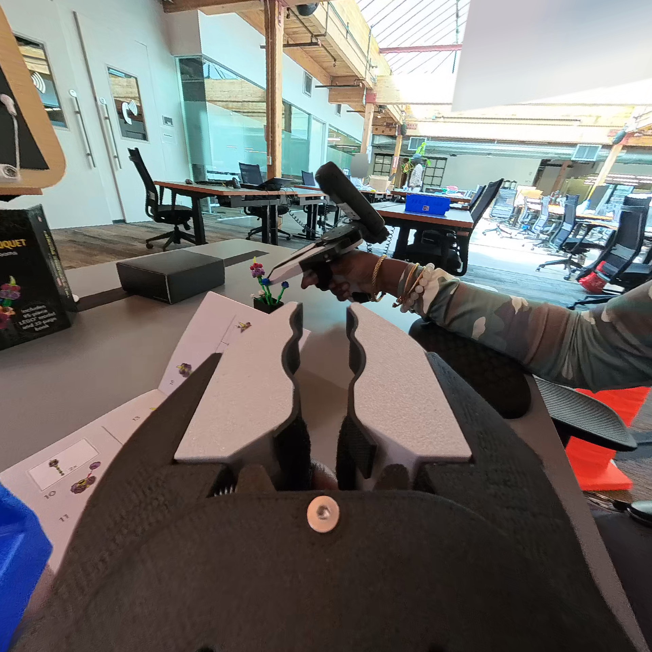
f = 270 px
farther from camera: pixel (186,388) or pixel (52,14)?
pixel (52,14)
What's the distance to pixel (205,25) from the camera position?
about 4.04 m
Looking at this photo, is pixel (89,194) or pixel (454,240) farther from where the picture was taken?
pixel (89,194)
